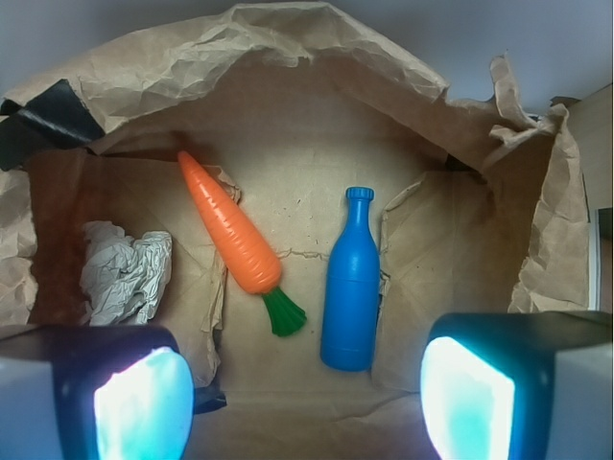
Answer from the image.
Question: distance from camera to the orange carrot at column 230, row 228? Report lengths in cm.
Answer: It's 18.3 cm away.

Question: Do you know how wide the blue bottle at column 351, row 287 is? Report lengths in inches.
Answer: The blue bottle at column 351, row 287: about 1.2 in.

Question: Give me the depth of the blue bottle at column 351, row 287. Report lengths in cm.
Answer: That's 18.5 cm.

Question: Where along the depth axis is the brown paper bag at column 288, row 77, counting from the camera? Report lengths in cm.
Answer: Around 17.4 cm.

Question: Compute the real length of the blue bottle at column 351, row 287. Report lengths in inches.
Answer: I make the blue bottle at column 351, row 287 about 4.3 in.

